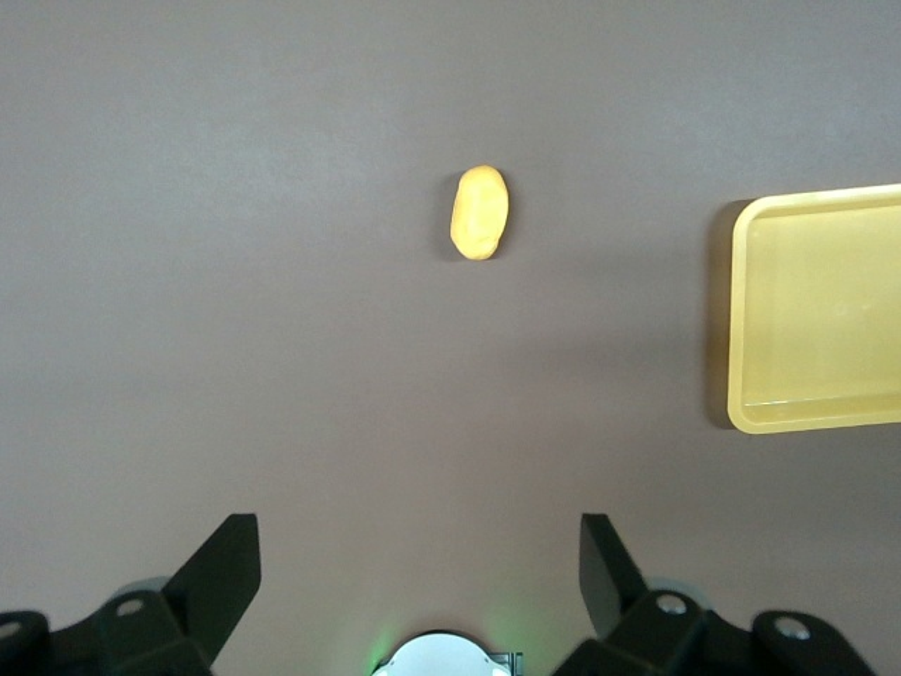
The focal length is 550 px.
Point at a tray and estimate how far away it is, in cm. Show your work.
Position in the image: (814, 324)
Edges: (814, 193), (814, 427)
Size in pixels = 427 − 193 = 234 px
Physical size ≈ 25.8 cm
Depth = focal length × physical size / size in pixels = 550 × 25.8 / 234 = 60.6 cm
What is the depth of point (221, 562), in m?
0.127
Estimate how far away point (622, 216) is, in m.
0.578
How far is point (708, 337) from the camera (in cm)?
60.7
